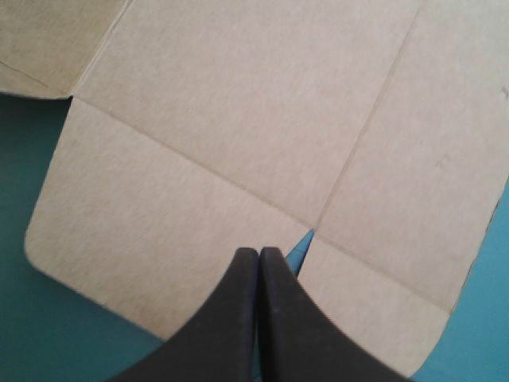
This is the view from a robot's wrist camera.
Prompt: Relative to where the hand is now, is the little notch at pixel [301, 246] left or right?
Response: Right

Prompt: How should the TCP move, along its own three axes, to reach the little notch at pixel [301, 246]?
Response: Right: 0.029 m, then down: 0.061 m, then forward: 0.118 m

